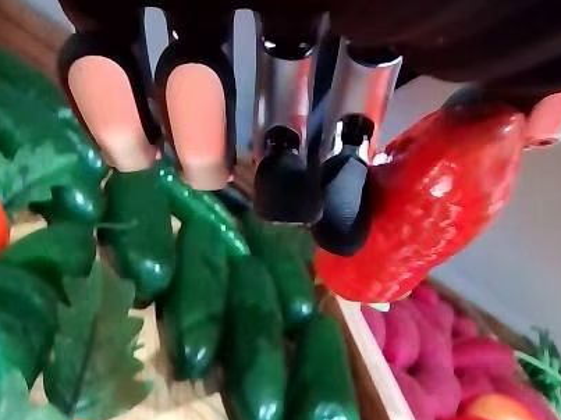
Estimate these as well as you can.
Work out how far the spot at 478,182 is from the camera's viewpoint.
It's about 88 mm away.
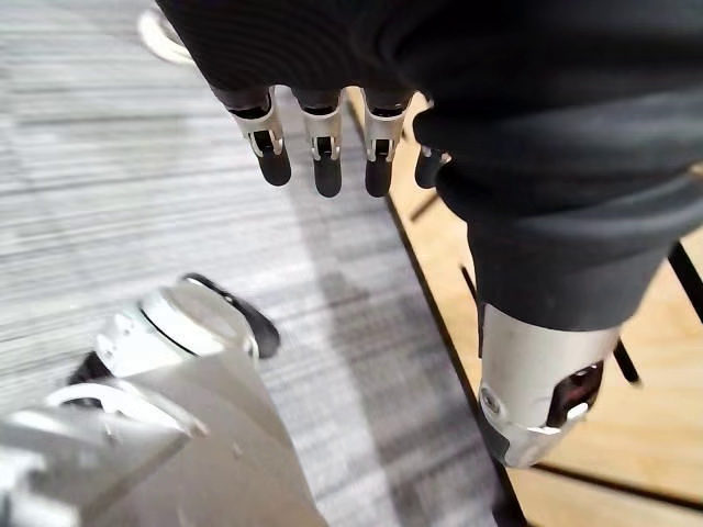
Work out how far the spot at 84,411 is from the camera's viewpoint.
It's about 132 mm away.
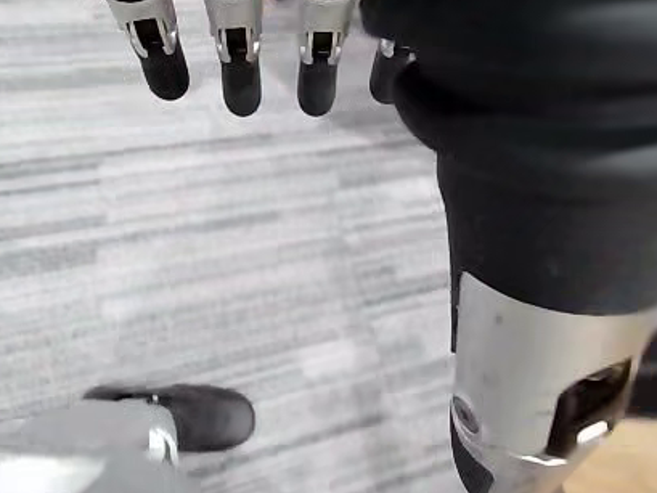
Work out how far the spot at 140,13 is from the camera's viewpoint.
It's about 130 mm away.
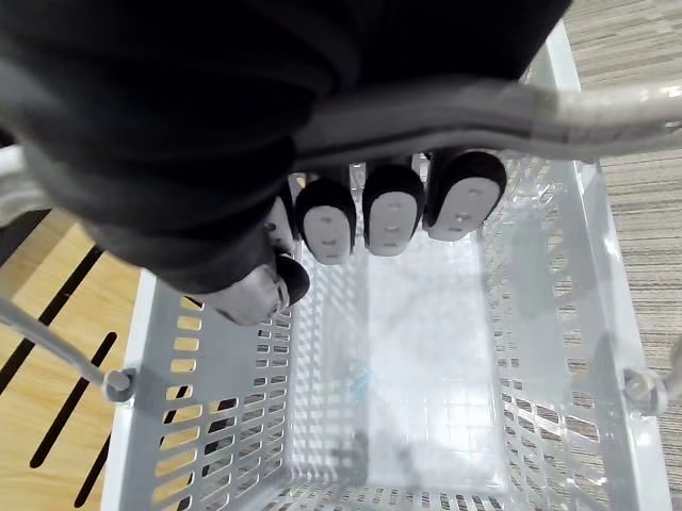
Work out how far the spot at 147,491 is from the camera's viewpoint.
It's about 182 mm away.
